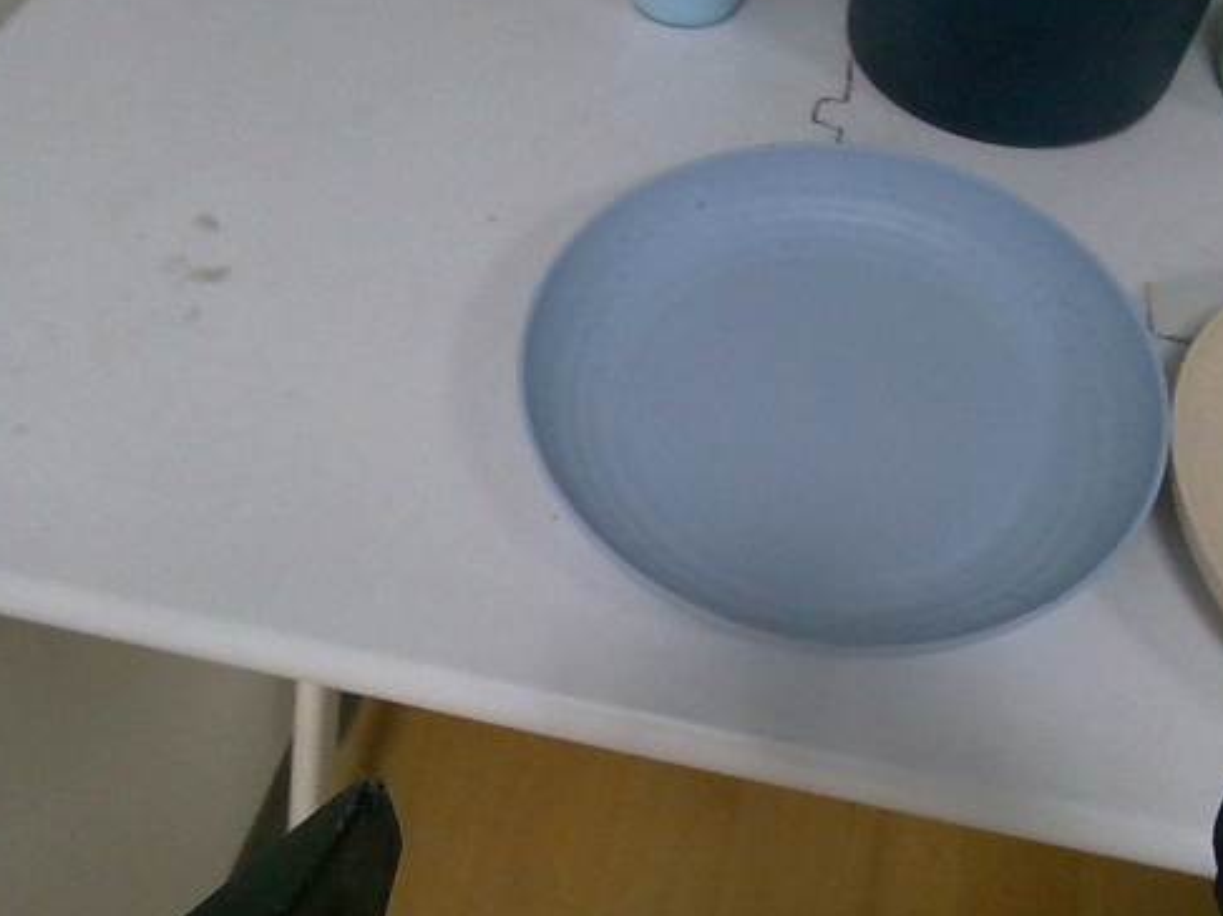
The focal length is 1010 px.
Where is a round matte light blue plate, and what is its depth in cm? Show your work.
Location: (841, 393)
Opposite edges: (524, 397), (1166, 397)
Apparent size = 1166 − 524 = 642 px
Real size ≈ 21.9 cm
Distance from the camera = focal length × real size ÷ apparent size = 1010 × 21.9 ÷ 642 = 34.5 cm
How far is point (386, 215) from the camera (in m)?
0.417
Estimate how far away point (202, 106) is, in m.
0.452
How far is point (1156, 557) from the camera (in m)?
0.342
